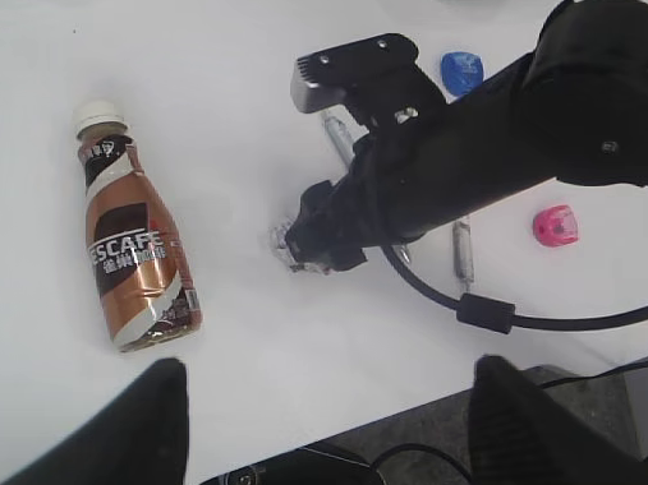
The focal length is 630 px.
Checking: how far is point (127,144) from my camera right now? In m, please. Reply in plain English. From where the picture was taken, point (127,144) is about 0.417 m away.
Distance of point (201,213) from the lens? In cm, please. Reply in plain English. Relative to the camera, point (201,213) sits at a depth of 47.1 cm.
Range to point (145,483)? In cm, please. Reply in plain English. Point (145,483) has a depth from the camera of 9.4 cm.
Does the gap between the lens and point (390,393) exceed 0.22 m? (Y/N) Y.
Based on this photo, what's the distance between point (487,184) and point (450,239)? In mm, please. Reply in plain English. The direct distance between point (487,184) and point (450,239) works out to 286 mm.
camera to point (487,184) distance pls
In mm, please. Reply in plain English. The estimated depth of point (487,184) from the camera is 277 mm.
